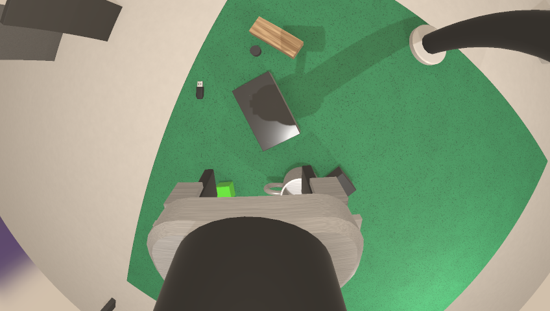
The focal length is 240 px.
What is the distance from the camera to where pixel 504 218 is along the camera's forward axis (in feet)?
1.529

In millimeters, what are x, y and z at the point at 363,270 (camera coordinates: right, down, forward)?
(235, 305, 546)

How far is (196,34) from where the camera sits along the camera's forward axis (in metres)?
1.331

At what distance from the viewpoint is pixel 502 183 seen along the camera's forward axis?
1.463 feet

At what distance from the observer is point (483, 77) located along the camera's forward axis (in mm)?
397

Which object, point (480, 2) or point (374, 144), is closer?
point (374, 144)

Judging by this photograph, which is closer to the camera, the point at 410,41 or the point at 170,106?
the point at 410,41

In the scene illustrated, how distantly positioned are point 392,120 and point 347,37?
7.69 inches

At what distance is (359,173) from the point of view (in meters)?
0.489

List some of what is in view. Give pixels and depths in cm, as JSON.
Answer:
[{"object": "box", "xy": [266, 111], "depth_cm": 43.5}, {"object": "cube", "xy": [226, 189], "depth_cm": 49.6}, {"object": "cap", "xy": [255, 50], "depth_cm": 43.8}, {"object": "USB stick", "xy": [200, 90], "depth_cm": 47.5}, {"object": "block", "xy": [276, 37], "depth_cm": 41.7}]

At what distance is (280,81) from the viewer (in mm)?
463

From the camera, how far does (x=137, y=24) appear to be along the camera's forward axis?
52.98 inches

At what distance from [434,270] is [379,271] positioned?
0.187m

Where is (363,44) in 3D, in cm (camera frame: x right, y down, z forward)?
(18.1, -22.8, 42.5)

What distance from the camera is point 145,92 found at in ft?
4.782

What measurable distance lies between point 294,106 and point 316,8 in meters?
0.216

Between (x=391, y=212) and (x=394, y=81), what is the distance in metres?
0.298
